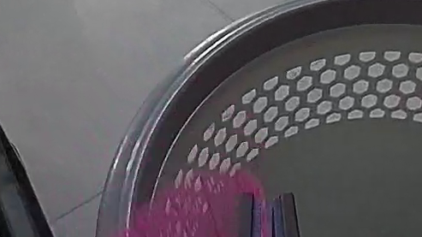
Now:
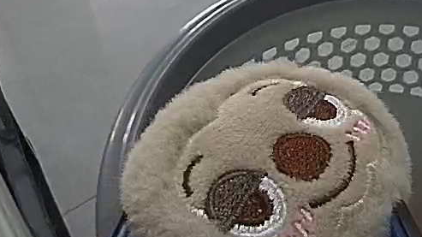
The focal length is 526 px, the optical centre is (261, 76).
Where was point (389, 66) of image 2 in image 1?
[392, 92]
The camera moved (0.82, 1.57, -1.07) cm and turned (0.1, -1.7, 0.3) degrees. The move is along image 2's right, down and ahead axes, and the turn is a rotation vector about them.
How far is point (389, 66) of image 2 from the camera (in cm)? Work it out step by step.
In image 1: (392, 92)
Lens distortion: small
With the camera's turn undone = (392, 92) rotated by (-0.1, 1.7, -0.3) degrees = (409, 92)
Shift in y = 92 - 66 = 26 px
Pixels from centre = 92 - 76 = 16 px
Depth = (focal length * move down - pixels from centre * move ahead) / shift = (526 * 1.57 - 16 * (-1.07)) / 26 = (825.82 - (-17.12)) / 26 = 842.94 / 26 = 32.4 cm
